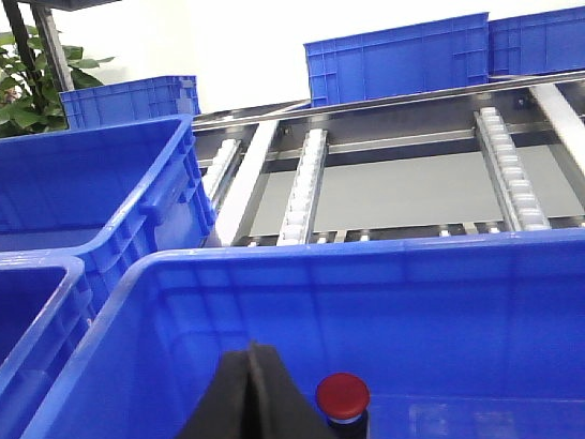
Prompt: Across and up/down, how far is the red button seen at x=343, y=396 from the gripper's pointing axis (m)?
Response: 0.071 metres to the right; 0.168 metres down

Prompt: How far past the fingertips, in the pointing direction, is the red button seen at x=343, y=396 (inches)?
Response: 8.9 inches

